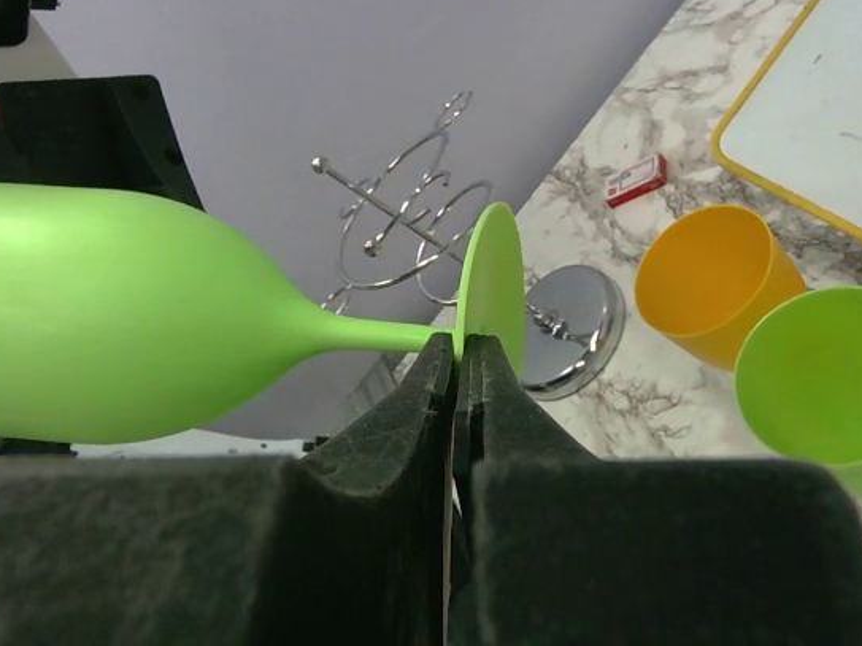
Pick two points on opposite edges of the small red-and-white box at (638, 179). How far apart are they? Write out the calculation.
True span: about 7.3 cm
Edge pixels: (604, 197), (665, 167)
Apparent span = sqrt((665 - 604)^2 + (197 - 167)^2) = 68 px
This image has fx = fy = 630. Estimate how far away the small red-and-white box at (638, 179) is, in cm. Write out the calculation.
Distance from the camera = focal length * true span / apparent span = 630 * 7.3 / 68 = 67.6 cm
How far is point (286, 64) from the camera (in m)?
0.70
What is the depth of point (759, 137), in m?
0.41
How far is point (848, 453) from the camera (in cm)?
31.1
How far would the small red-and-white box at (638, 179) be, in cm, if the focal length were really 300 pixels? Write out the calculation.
Distance from the camera = focal length * true span / apparent span = 300 * 7.3 / 68 = 32.2 cm
